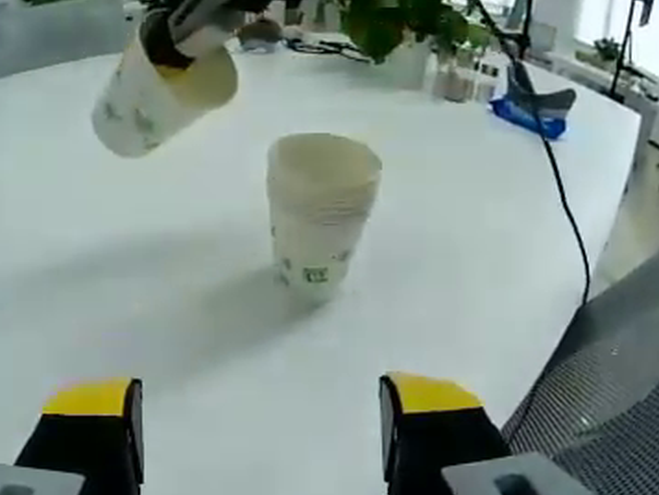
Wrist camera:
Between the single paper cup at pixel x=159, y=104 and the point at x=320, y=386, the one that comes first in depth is the single paper cup at pixel x=159, y=104.
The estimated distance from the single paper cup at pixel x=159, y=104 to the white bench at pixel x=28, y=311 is 20 cm.
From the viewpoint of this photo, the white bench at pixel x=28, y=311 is 24 cm away.
